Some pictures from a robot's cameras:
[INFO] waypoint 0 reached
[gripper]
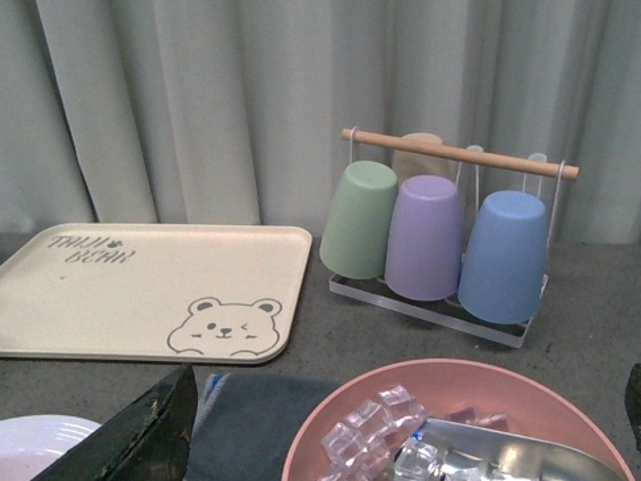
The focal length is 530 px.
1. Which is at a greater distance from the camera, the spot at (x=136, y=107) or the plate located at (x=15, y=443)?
the spot at (x=136, y=107)
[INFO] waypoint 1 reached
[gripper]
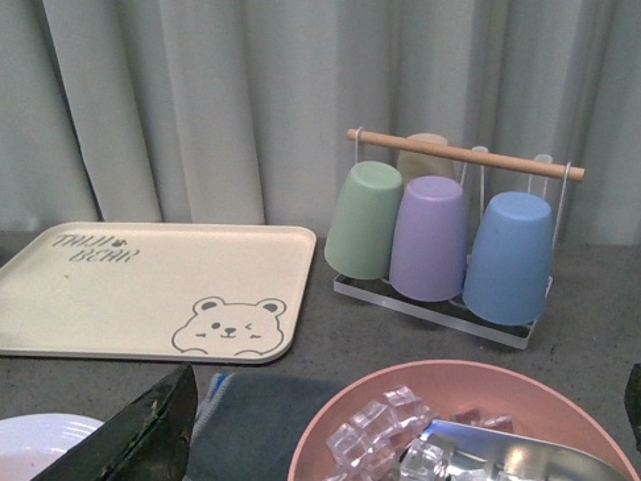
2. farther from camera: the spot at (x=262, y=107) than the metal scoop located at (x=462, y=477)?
yes
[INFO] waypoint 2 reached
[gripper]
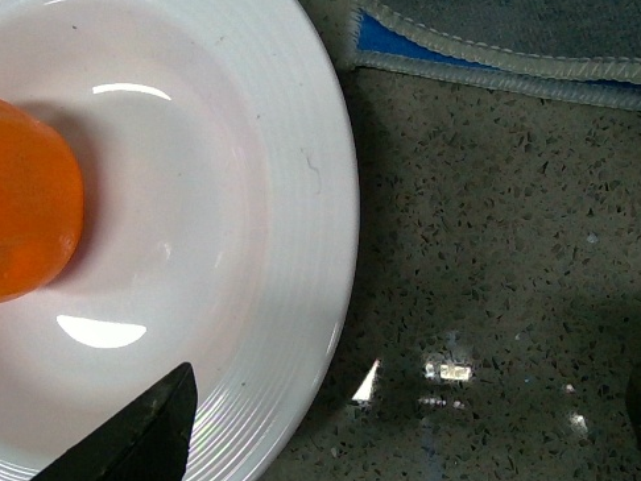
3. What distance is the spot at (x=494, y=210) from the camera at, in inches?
roughly 6.5in
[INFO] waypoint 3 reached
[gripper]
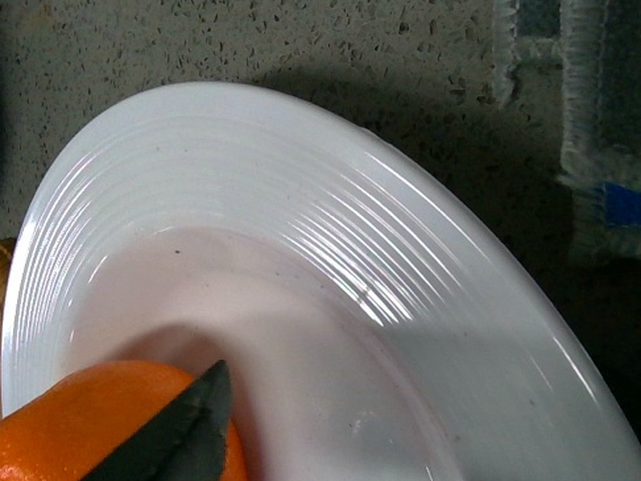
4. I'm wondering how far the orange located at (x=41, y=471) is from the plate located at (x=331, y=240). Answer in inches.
roughly 3.5in
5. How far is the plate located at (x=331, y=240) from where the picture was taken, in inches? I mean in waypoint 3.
roughly 3.8in
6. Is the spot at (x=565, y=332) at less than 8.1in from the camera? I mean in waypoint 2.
yes
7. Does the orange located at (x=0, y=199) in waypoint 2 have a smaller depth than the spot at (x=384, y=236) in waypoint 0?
yes
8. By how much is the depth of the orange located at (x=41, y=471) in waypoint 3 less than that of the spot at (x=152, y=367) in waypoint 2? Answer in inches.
2.6in
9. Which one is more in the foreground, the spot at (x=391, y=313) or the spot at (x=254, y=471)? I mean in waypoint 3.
the spot at (x=391, y=313)
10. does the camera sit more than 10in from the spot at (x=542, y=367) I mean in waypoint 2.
no
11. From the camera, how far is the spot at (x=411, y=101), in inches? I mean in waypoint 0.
roughly 26.2in
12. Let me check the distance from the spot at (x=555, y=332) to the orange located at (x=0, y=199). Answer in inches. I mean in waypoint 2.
roughly 7.0in
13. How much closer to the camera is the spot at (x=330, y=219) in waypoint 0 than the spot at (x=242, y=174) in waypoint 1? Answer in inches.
6.0in
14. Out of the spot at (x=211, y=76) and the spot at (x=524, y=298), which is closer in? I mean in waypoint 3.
the spot at (x=524, y=298)
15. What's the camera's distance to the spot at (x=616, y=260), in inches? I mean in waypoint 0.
roughly 25.9in
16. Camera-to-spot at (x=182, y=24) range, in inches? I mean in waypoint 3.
roughly 6.6in
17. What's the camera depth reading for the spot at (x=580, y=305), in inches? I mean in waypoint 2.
roughly 6.1in
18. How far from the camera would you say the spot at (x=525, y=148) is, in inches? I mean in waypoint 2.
roughly 6.5in
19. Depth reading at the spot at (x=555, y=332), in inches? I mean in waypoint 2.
roughly 6.2in
